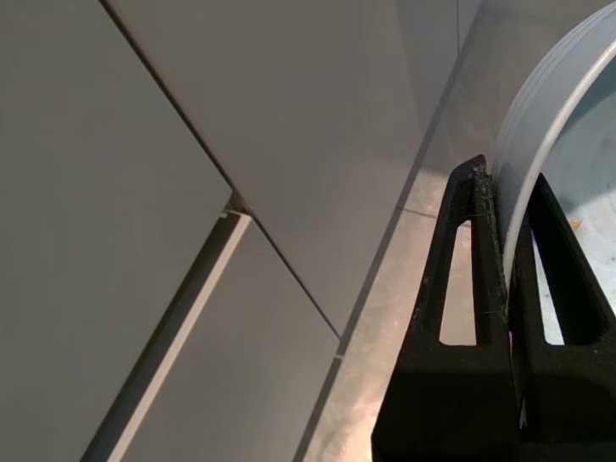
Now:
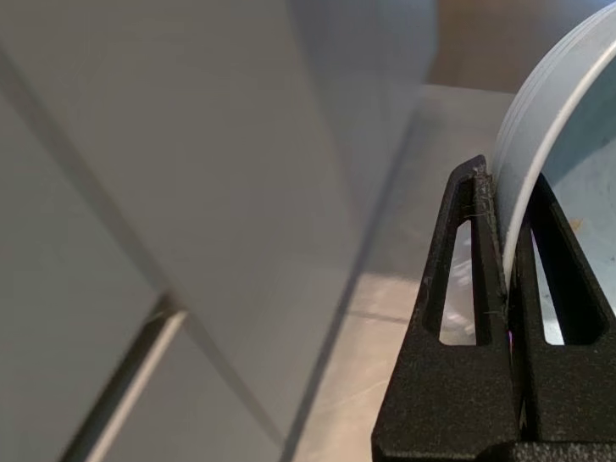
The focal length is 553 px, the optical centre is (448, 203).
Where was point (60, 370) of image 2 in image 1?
[134, 270]
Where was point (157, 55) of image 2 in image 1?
out of view
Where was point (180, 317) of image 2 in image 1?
[246, 218]
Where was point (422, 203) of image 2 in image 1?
[485, 100]
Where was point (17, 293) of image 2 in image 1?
[87, 191]
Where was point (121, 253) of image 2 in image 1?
[191, 149]
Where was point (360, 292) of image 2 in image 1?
[417, 190]
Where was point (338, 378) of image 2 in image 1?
[392, 274]
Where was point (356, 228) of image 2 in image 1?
[418, 125]
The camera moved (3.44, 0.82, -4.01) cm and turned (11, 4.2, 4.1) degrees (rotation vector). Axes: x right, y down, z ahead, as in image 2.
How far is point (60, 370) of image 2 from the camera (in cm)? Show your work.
Same point in image 1: (134, 270)
Lens distortion: too large to triangulate
Depth: about 30.0 cm
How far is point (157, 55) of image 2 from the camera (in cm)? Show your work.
Same point in image 1: out of view, so can't triangulate
Depth: about 33.9 cm
